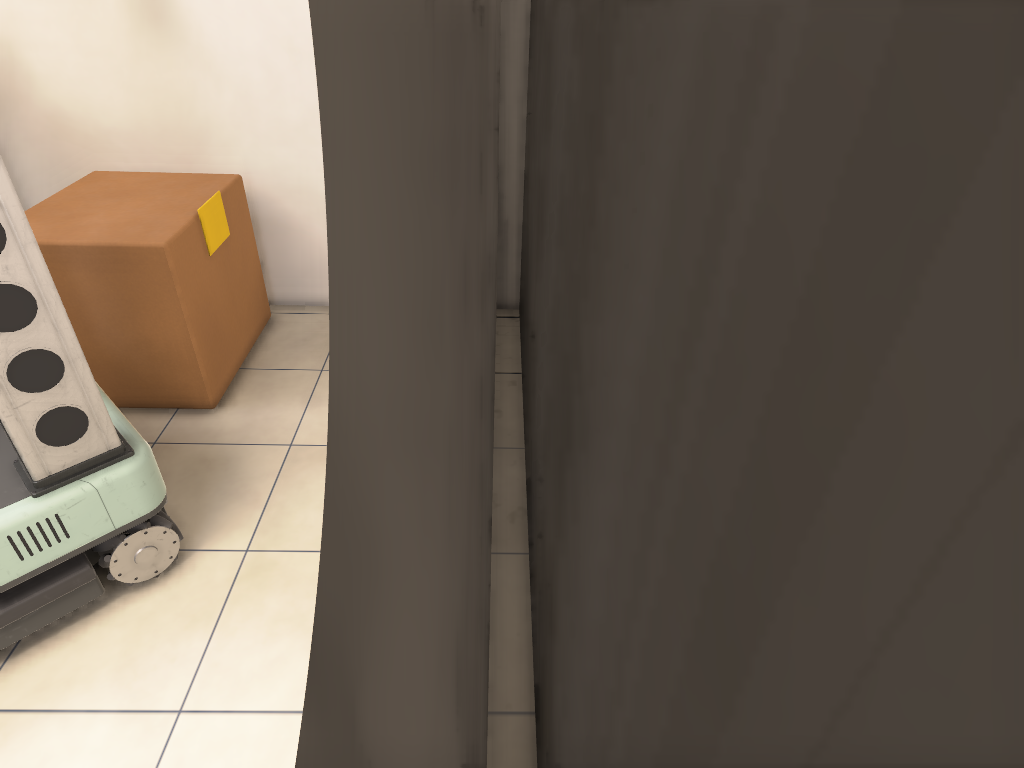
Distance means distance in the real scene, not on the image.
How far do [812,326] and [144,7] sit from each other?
1872mm

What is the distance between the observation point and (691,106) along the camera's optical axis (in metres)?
0.221

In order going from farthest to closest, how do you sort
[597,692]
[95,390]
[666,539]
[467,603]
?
[95,390], [597,692], [666,539], [467,603]

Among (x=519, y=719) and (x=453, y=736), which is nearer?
(x=453, y=736)

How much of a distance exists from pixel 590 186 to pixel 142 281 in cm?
119.9

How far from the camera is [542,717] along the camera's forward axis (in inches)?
32.22

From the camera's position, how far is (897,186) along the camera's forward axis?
0.105m

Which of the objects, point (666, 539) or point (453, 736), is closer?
point (453, 736)

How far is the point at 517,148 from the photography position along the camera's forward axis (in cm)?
170.3

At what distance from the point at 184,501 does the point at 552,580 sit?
0.905 meters

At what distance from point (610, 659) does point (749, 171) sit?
27.9 centimetres

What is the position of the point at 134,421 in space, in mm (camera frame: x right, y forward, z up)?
(-871, 1488, -87)

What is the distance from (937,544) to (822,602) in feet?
0.125

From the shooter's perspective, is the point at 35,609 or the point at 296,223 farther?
the point at 296,223

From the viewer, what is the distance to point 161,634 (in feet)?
3.431

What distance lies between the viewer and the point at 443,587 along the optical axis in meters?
0.065

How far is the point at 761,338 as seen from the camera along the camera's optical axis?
0.521 ft

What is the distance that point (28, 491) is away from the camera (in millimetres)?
942

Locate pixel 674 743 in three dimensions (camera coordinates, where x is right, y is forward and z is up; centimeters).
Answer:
(5.8, 22.8, -12.7)

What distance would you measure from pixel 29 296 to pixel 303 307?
1.131 meters

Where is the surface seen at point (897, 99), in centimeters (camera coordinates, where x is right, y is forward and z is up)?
(6.3, 10.6, 4.7)

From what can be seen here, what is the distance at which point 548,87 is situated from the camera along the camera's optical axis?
89.6 centimetres

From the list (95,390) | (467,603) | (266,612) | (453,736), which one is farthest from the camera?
(266,612)
